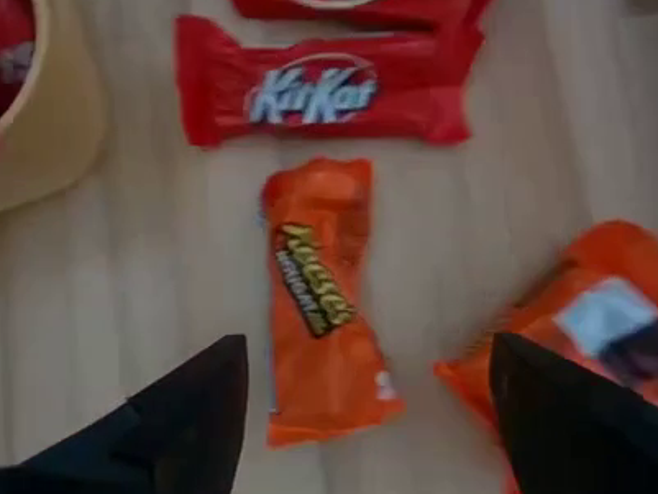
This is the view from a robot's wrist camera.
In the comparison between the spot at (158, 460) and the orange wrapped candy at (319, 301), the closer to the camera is the spot at (158, 460).
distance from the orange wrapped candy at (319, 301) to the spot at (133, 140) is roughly 83 mm
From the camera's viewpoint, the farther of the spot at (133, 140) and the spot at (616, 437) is the spot at (133, 140).
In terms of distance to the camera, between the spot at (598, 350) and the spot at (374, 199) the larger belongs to the spot at (374, 199).
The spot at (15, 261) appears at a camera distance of 165 mm.
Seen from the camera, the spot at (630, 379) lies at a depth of 147 mm.
